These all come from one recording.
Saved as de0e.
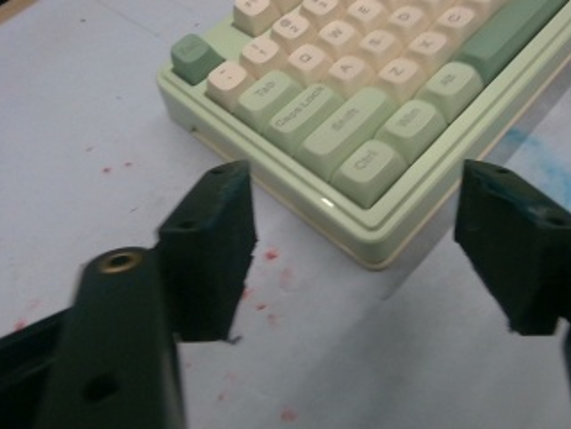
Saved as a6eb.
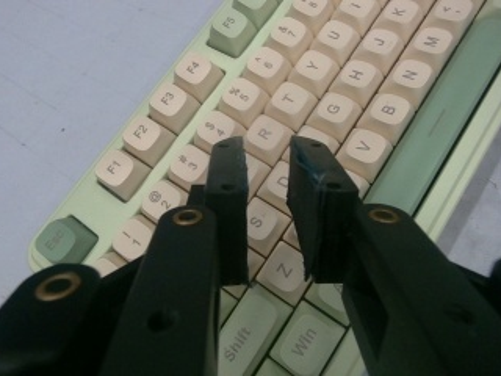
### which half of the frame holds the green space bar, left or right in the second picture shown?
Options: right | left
right

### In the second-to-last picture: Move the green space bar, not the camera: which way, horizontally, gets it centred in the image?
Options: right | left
left

